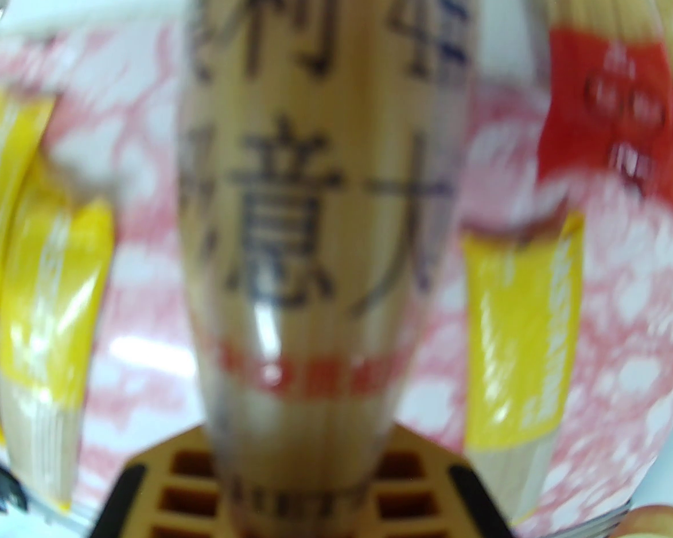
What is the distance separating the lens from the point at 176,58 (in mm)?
187

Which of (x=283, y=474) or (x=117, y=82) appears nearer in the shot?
(x=283, y=474)

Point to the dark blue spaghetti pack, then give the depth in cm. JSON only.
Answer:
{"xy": [325, 224], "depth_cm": 3.7}

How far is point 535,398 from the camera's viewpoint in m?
0.216

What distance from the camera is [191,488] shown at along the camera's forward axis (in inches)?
2.13

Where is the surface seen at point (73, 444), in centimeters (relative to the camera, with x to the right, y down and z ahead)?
(-20.3, 14.6, 22.1)

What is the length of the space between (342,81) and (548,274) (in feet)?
0.691

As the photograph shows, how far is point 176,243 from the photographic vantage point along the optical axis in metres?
0.210

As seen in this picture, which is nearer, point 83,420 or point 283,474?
point 283,474

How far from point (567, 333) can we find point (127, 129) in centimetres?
30.2

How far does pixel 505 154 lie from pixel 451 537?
219 mm

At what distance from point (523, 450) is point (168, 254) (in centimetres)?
27.4

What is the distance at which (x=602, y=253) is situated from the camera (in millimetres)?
232

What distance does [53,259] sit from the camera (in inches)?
7.03

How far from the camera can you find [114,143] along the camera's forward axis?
0.194 m

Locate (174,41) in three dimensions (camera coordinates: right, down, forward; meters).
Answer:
(-0.095, -0.137, 0.185)

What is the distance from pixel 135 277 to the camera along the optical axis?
21.2 cm

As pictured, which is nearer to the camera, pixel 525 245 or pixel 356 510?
pixel 356 510
